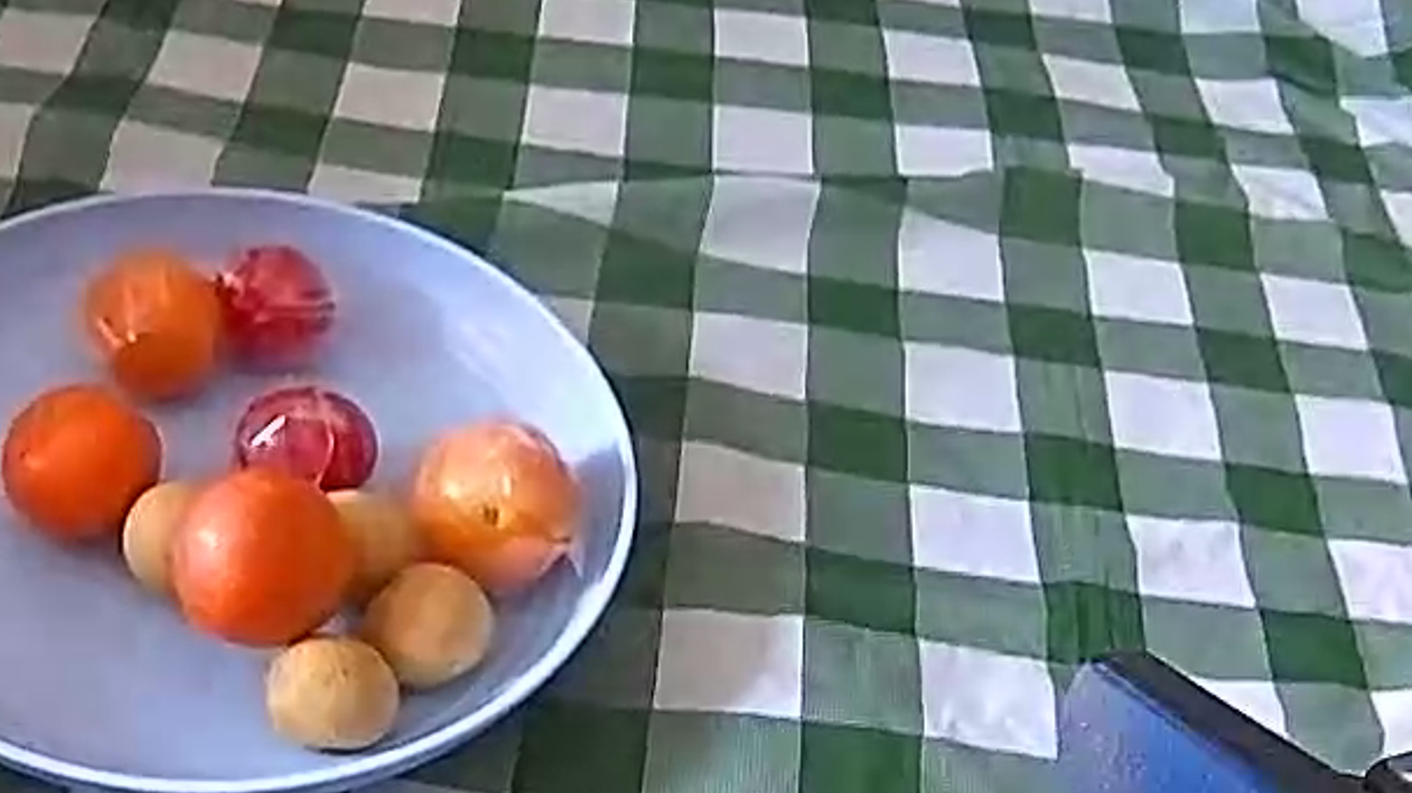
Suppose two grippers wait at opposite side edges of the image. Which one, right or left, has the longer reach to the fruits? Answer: Right
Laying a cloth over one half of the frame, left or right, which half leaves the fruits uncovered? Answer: Right
